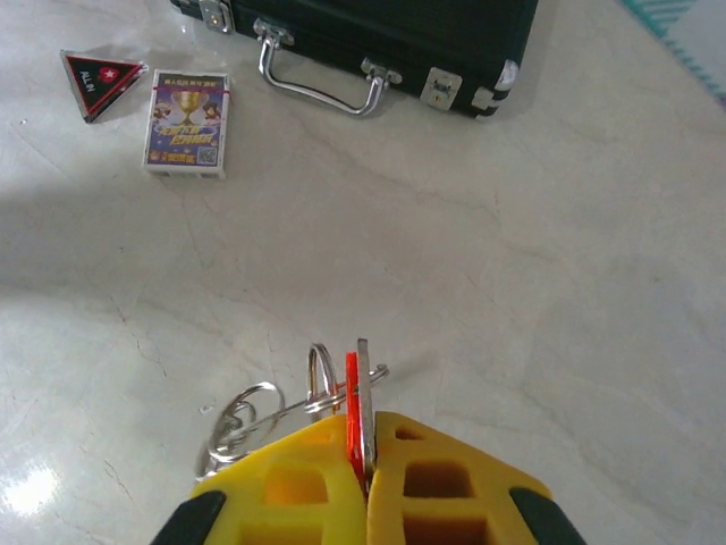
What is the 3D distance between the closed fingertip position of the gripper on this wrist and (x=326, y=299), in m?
0.251

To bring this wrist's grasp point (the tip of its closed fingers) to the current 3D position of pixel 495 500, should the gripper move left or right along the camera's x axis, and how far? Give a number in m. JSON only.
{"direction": "right", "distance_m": 0.017}

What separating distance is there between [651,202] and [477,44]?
21.3 cm

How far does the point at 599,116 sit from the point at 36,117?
489 mm

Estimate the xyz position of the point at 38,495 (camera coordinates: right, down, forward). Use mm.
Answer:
(-209, 145, 289)

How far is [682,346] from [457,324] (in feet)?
0.626

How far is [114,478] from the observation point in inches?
11.65

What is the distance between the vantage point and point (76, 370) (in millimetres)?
311

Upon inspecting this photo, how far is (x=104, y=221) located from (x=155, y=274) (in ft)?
0.193

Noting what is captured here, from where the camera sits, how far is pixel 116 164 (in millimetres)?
352

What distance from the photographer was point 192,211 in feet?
1.145

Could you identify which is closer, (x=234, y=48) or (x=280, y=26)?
(x=280, y=26)

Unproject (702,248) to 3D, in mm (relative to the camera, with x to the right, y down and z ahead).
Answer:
(304, -23, 389)

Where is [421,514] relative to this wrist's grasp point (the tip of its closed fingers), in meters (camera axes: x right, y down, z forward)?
(0.007, -0.003, -0.034)

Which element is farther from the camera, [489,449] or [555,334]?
[555,334]

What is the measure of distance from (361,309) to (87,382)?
201mm

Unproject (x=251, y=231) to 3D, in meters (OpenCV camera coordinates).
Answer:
(-0.083, -0.034, 0.350)

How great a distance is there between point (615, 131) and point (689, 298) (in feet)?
0.535

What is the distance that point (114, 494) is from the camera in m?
0.294

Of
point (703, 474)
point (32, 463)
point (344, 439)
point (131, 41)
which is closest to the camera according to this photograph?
point (344, 439)

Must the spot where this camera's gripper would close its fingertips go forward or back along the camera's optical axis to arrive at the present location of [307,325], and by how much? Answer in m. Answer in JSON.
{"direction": "forward", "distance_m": 0.243}

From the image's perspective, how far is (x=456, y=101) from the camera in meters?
0.373

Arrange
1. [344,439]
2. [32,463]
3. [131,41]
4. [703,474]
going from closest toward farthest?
[344,439], [32,463], [703,474], [131,41]

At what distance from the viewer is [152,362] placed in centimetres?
31.7

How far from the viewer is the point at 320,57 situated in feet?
1.239

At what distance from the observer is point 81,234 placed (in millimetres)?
335

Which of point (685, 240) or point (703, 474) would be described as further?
point (685, 240)
